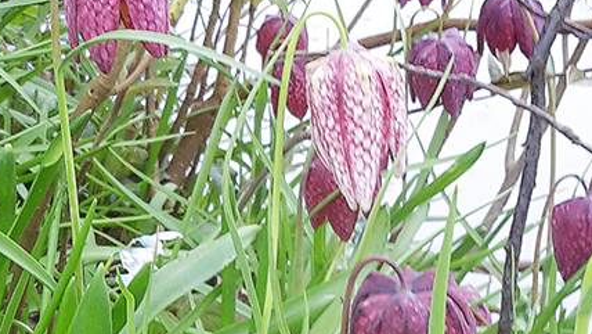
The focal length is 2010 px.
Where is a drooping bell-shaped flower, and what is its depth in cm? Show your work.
Pixel: (357, 119)
Edges: (350, 46), (367, 211)
Size in the image = sqrt((367 - 350)^2 + (211 - 46)^2) = 166 px
Actual size ≈ 4.5 cm
Distance from the camera = focal length * actual size / size in the image = 2010 * 4.5 / 166 = 54.5 cm
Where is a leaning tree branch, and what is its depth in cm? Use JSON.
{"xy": [534, 157], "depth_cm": 55.3}
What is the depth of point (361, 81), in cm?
54.2
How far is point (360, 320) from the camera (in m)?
0.539
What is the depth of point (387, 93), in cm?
54.5
